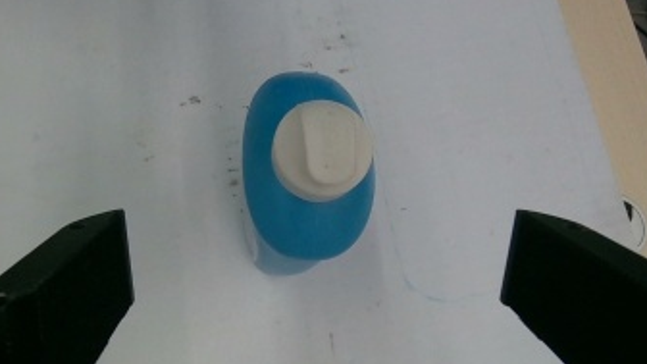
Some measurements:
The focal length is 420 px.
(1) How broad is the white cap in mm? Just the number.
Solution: 31
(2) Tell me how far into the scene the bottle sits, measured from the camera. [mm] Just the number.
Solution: 126
